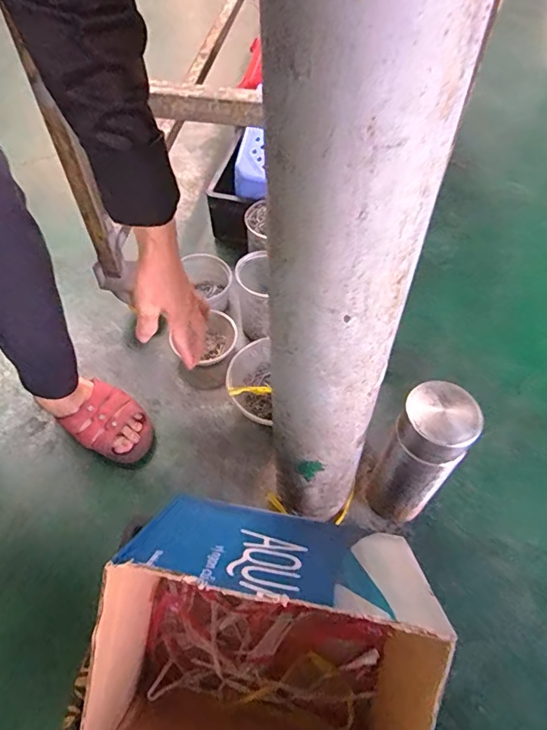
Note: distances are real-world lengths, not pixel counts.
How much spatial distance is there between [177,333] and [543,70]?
1.672 meters

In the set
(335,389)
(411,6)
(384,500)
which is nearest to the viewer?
(411,6)

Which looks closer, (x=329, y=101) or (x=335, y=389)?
(x=329, y=101)

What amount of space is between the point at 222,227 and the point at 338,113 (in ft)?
2.579

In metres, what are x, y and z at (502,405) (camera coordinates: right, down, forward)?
(0.385, 0.068, 0.820)

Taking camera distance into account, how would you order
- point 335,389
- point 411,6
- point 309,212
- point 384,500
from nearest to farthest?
point 411,6, point 309,212, point 335,389, point 384,500

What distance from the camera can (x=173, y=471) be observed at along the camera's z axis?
742 millimetres

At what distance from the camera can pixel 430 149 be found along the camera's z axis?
0.255 m

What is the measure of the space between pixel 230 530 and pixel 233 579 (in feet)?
0.331

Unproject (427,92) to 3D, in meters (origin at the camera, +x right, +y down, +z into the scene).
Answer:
(0.071, -0.126, 0.225)

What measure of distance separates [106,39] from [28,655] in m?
0.695

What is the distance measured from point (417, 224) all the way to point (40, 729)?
0.700m

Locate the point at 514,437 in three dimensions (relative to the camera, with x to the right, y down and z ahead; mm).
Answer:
(390, 118, 789)

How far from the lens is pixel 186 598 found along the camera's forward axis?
0.542 m

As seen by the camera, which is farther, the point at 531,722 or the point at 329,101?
the point at 531,722

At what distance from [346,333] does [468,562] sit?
48.9cm

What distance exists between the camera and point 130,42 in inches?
14.04

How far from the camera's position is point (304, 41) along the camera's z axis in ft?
0.707

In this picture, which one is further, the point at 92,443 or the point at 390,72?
the point at 92,443

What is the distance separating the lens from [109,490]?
735 millimetres

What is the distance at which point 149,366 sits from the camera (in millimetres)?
864

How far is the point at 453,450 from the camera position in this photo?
52.1 cm

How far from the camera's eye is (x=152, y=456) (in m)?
0.756
